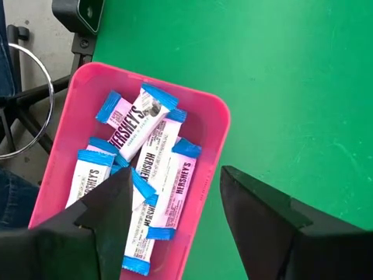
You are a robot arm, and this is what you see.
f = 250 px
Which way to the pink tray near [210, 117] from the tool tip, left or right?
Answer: That's right.
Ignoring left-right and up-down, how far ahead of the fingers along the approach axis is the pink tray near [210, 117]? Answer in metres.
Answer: Looks like 0.118 metres.
